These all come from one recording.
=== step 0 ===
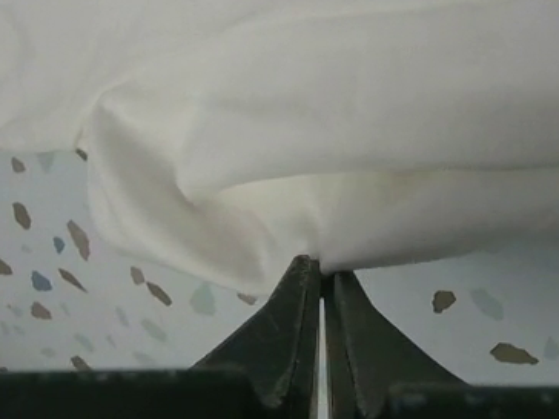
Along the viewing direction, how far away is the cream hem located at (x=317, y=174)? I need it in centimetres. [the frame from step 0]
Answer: 16
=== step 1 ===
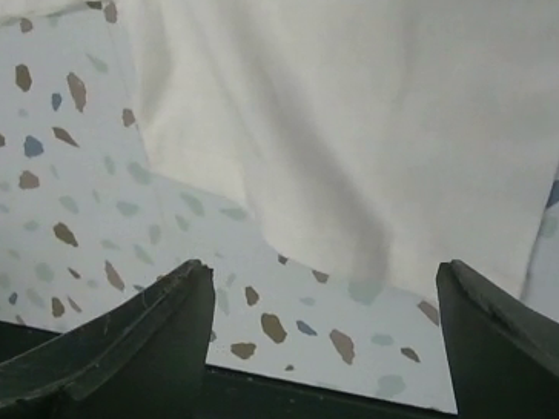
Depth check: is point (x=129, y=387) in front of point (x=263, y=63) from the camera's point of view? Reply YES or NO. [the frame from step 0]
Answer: YES.
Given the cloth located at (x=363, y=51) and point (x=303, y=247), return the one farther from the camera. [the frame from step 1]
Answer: point (x=303, y=247)
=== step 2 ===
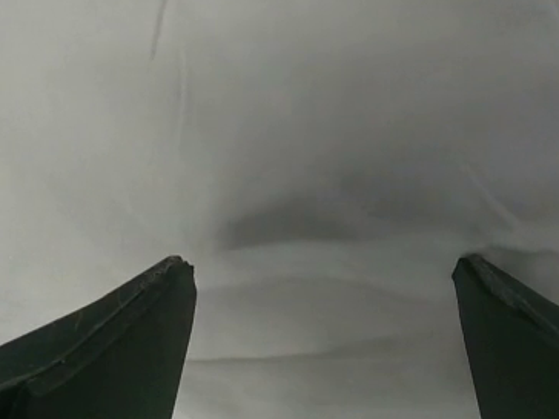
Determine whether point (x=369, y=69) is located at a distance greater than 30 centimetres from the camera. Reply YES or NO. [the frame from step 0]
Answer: NO.
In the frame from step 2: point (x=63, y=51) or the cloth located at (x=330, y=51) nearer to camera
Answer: cloth located at (x=330, y=51)
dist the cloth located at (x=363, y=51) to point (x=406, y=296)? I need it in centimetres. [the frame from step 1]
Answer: 11
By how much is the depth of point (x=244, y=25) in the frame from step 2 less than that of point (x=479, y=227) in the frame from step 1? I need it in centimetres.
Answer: 10
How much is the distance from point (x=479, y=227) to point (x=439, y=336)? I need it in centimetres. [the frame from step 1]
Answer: 6
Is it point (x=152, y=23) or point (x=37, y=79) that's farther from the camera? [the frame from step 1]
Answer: point (x=37, y=79)
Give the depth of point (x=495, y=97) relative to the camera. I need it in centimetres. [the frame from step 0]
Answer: 13
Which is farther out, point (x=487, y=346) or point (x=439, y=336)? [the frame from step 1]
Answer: point (x=439, y=336)
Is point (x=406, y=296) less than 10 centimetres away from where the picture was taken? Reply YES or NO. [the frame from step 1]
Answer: NO.
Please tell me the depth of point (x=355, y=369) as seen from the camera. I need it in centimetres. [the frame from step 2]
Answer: 18
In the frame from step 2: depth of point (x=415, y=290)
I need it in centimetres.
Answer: 16
